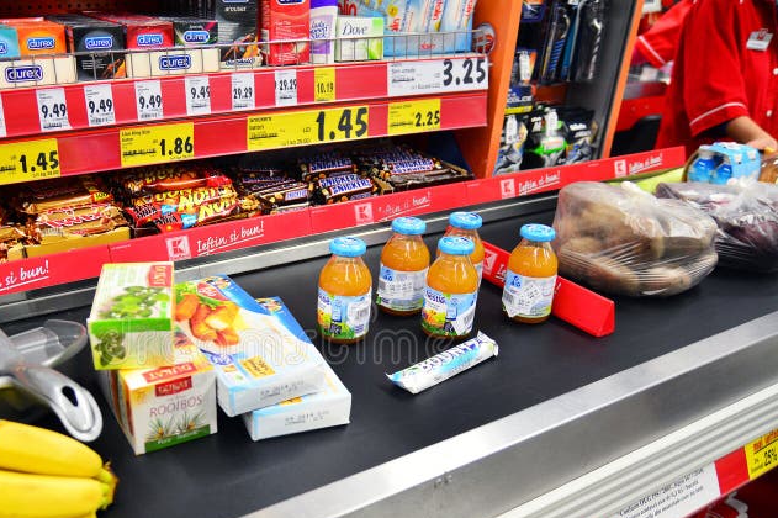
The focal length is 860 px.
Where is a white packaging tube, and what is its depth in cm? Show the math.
Pixel: (445, 364)
Edge pixels: (397, 385), (496, 342)
Size in the image = √((496 - 397)² + (385 - 342)²) = 108 px
Actual size ≈ 10.4 cm
Depth = focal length × actual size / size in the image = 860 × 10.4 / 108 = 82.8 cm
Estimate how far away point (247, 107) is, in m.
1.161
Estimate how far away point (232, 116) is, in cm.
118.3
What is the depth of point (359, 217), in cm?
115.9
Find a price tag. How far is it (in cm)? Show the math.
Pixel: (306, 127)
Edge pixels: (247, 135), (366, 121)
Size in the image = √((366 - 247)² + (135 - 121)²) = 120 px
Actual size ≈ 17.4 cm
Depth = focal length × actual size / size in the image = 860 × 17.4 / 120 = 124.7 cm
